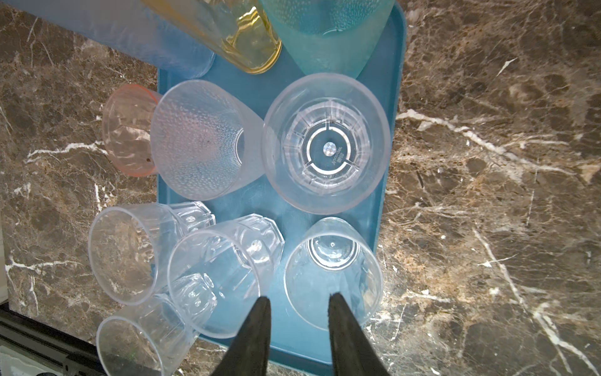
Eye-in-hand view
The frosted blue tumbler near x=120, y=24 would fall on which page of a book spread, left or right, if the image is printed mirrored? Right.
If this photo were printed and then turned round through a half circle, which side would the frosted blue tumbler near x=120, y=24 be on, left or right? Right.
